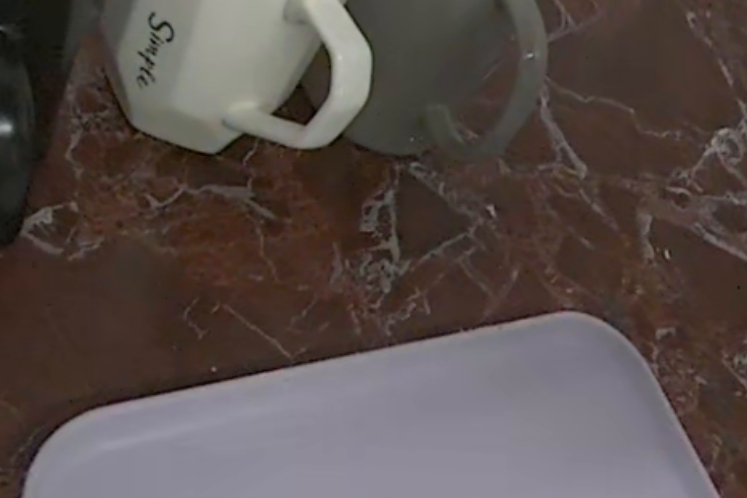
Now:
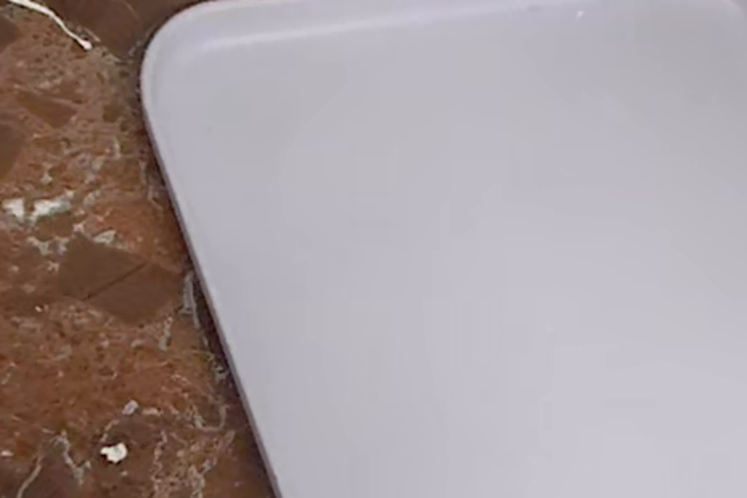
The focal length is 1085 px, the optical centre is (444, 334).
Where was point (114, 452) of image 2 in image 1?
out of view
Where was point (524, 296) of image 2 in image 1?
out of view
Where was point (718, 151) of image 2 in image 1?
out of view
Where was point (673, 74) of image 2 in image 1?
[554, 437]
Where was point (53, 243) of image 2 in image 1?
out of view
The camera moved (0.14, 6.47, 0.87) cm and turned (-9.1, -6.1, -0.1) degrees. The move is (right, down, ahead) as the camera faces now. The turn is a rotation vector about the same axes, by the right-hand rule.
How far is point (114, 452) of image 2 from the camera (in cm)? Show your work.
Same point in image 1: out of view, so can't triangulate
Depth ≈ 29.4 cm
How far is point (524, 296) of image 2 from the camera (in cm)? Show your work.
Same point in image 1: out of view, so can't triangulate
Depth ≈ 36.1 cm
